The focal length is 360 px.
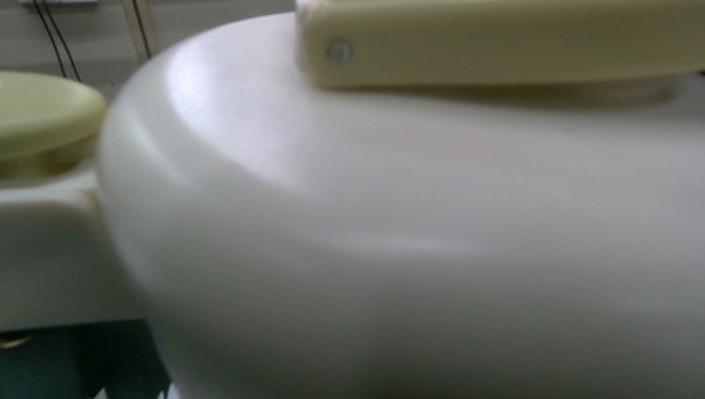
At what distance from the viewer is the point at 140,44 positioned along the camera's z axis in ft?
3.69

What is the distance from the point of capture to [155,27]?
3.696 feet

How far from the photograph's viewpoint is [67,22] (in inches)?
39.02

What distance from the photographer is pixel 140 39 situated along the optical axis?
1118 mm
